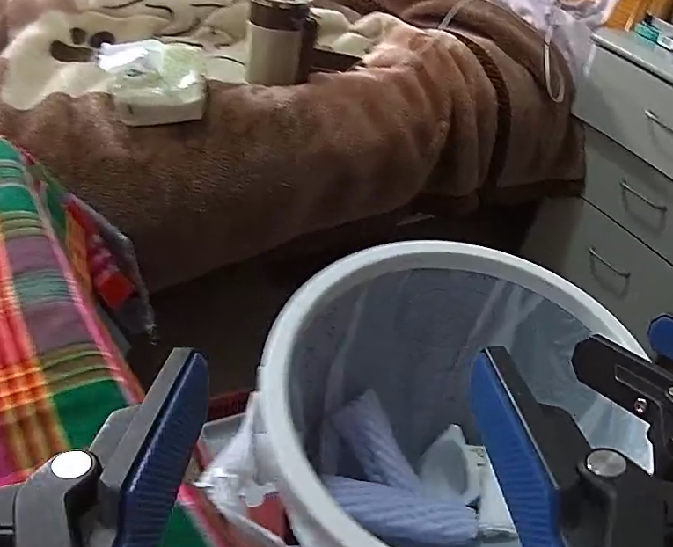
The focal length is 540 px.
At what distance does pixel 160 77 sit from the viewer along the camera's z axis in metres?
0.546

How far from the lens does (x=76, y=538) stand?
0.218 feet

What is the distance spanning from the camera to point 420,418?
1.350ft

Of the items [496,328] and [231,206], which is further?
[231,206]

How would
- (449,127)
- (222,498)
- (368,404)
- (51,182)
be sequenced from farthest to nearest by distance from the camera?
(449,127), (51,182), (368,404), (222,498)

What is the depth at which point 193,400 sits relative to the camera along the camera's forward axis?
0.373ft

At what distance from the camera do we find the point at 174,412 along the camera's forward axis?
103 mm

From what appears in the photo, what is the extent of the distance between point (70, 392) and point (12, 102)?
45.3cm

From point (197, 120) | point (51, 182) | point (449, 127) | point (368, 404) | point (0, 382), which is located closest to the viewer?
point (0, 382)

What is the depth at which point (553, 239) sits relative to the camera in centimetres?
101.5

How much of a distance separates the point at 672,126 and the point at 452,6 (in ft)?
1.453

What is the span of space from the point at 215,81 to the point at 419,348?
45.6 centimetres

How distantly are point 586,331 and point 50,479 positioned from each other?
13.54 inches

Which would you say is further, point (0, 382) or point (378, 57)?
point (378, 57)

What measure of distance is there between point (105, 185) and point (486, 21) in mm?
699

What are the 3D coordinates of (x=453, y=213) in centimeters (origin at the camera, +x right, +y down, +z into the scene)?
(18.5, -9.3, 83.9)

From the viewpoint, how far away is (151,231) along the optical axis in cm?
53.8

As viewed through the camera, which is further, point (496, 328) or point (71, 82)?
point (71, 82)

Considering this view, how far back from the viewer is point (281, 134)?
2.005ft

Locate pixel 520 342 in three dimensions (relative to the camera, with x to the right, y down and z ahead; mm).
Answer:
(134, 53, 381)

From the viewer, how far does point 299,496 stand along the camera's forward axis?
8.65 inches

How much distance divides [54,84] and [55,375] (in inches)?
18.82

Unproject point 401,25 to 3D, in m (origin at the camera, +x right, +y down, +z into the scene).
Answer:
(0.110, -0.416, 0.843)
